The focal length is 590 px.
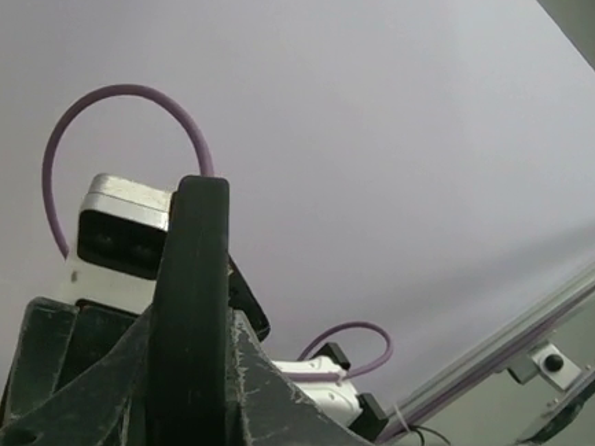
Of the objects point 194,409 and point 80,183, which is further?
point 80,183

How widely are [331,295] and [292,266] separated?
7.0 cm

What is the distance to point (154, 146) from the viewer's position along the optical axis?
769 millimetres

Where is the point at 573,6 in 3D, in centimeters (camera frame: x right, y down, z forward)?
(99.3, -79.0, 225.6)

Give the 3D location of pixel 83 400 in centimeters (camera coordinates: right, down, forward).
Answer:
(-3.1, 2.6, 8.3)

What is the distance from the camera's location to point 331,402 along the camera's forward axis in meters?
0.530

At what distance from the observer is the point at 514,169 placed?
84.1cm

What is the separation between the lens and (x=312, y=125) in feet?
2.609

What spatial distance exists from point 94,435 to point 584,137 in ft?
2.921

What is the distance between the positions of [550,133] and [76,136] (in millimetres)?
638

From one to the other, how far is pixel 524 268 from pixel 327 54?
40.3cm

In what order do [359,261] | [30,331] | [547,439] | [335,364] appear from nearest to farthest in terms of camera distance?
1. [30,331]
2. [335,364]
3. [547,439]
4. [359,261]

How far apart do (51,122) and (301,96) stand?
33.9 cm

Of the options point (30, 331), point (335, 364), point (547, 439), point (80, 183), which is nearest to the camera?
point (30, 331)

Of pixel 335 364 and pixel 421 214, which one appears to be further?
pixel 421 214

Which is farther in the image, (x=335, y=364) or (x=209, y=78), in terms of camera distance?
(x=209, y=78)

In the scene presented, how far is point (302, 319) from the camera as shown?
830 millimetres

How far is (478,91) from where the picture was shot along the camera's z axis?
82.2cm

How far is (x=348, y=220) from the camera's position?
2.688 feet

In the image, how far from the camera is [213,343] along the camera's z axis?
0.299ft

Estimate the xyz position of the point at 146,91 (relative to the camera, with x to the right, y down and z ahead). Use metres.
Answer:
(-0.198, -0.171, 0.749)

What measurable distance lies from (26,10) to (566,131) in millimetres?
734

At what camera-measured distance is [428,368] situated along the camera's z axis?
0.865 meters
